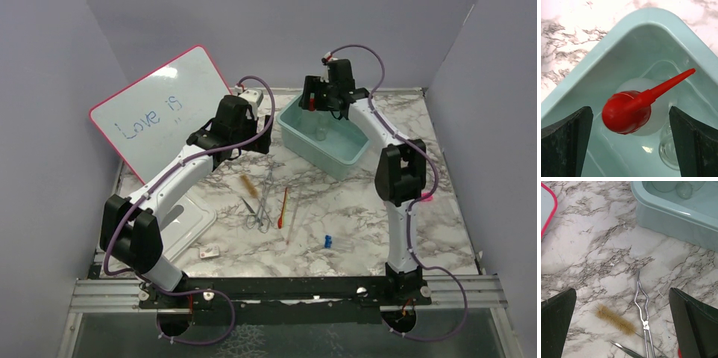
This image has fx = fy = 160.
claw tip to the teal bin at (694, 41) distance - 8.1 centimeters
